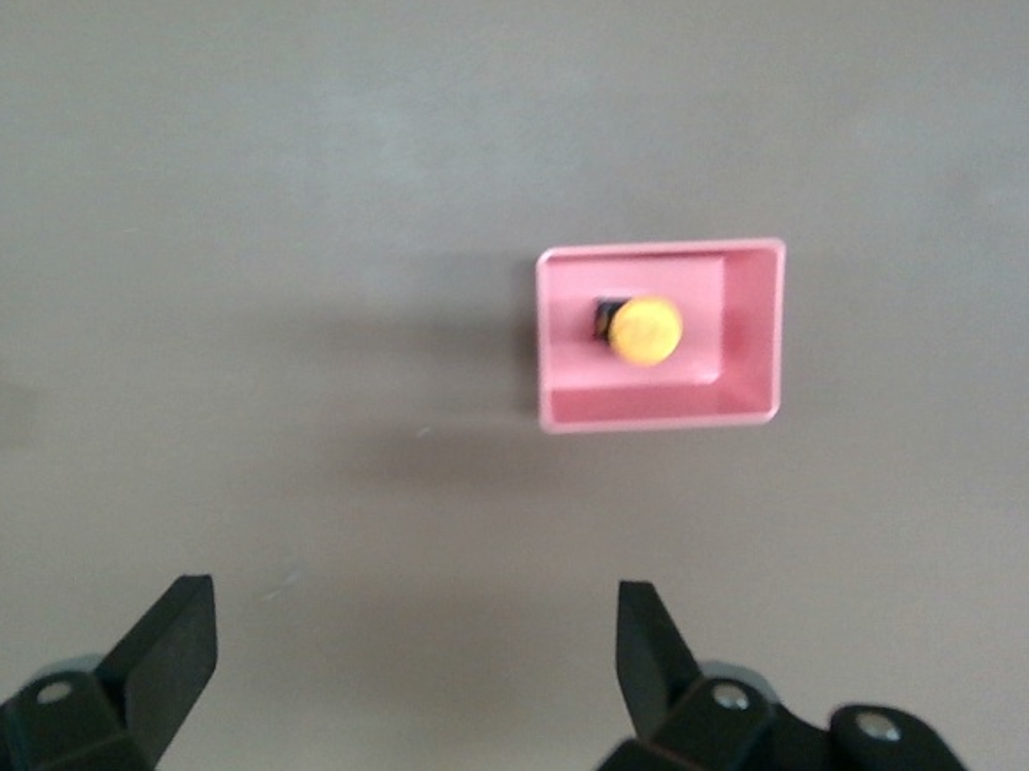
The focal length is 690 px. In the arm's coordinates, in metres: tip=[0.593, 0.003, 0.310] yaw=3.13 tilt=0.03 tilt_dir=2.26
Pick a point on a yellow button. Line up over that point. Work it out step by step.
Yellow button: pixel (646, 329)
Spot straight below the gripper: (437, 371)
Gap right in the image ≈ 0.120 m
Gap up in the image ≈ 0.038 m
Image right, in the arm's axes = (cos(yaw), sin(yaw)) = (cos(3.13), sin(3.13)) = (-1.000, 0.012)
Image up, in the arm's axes = (-sin(yaw), cos(yaw)) = (-0.012, -1.000)
Move = gap right × image right + gap up × image up = 0.120 × (-1.000, 0.012) + 0.038 × (-0.012, -1.000) = (-0.120, -0.037) m
New position = tip + move = (0.593, 0.003) + (-0.120, -0.037) = (0.473, -0.034) m
Distance to move = √((-0.120)² + (-0.037)²) = 0.126 m
Lined up to begin with (within 0.02 m)? 0.126 ≥ 0.02, so no
